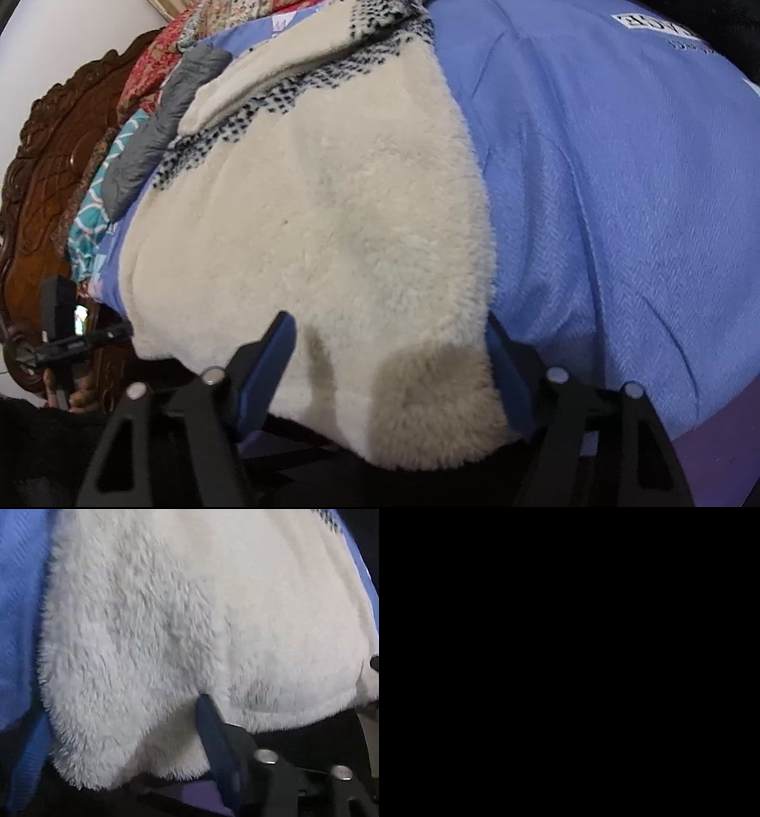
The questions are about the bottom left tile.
Not the pixel distance, the real one: how far is the point at column 360, row 694 from the cream fleece garment at column 191, row 578? My estimate is 32.9 cm.
Is the cream fleece garment at column 191, row 578 farther from the camera than the point at column 359, row 674, or is it the other way around? The point at column 359, row 674 is further away.
How far into the scene is the point at column 280, row 615, counting from the camera? 16.6 cm from the camera.
